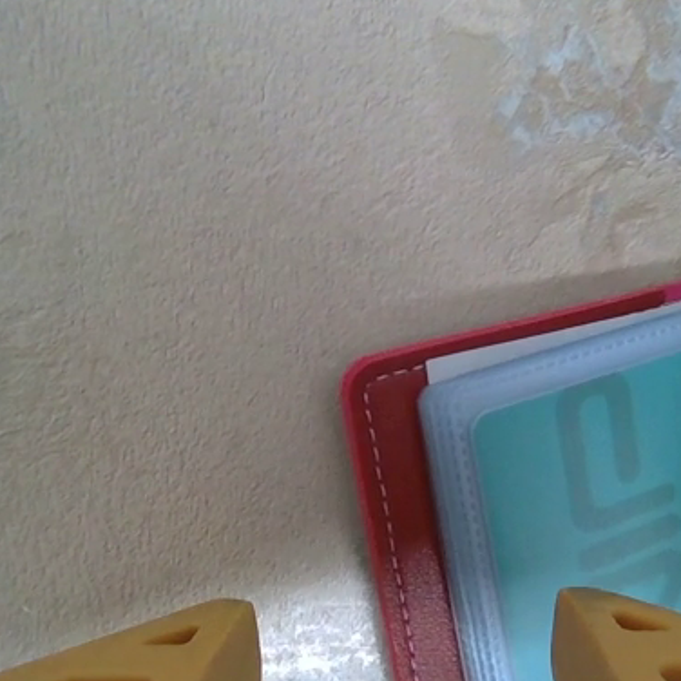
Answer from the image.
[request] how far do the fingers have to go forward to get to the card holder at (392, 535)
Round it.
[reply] 2 centimeters from the fingertips.
